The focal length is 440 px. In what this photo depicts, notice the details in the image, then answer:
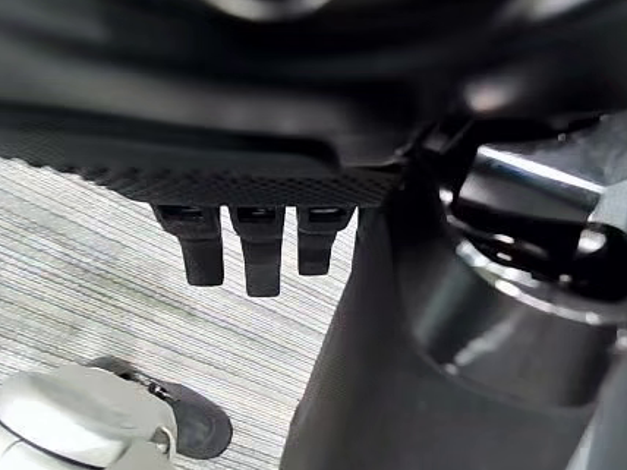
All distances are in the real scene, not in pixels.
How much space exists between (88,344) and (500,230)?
0.540 m

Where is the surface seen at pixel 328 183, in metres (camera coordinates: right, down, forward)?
(0.003, -0.009, 0.076)

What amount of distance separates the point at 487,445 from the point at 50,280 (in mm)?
544

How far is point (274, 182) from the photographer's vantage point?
0.077m

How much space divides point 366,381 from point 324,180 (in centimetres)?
3.3

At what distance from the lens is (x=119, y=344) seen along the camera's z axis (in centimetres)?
51.7

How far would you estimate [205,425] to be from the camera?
1.736ft

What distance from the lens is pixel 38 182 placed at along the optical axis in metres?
0.512

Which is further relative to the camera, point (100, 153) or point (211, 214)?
point (211, 214)

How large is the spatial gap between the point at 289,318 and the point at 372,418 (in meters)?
0.554

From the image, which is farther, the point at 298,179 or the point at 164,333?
the point at 164,333

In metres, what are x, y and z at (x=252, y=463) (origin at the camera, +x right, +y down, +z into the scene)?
(-0.079, 0.297, 0.566)

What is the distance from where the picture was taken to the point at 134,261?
53.3 centimetres

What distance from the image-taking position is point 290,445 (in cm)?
8.7

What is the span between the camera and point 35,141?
6.2 cm

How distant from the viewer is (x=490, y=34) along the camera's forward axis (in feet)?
0.157

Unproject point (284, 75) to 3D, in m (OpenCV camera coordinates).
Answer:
(-0.003, -0.018, 0.052)

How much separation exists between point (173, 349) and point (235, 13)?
1.804 ft

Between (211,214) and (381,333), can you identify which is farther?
(211,214)

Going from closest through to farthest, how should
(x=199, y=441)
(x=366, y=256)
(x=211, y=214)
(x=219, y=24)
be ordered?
(x=219, y=24)
(x=366, y=256)
(x=211, y=214)
(x=199, y=441)

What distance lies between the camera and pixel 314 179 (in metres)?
0.075

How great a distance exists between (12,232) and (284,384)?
37.2 centimetres

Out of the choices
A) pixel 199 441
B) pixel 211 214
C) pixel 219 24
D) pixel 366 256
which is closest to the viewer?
pixel 219 24
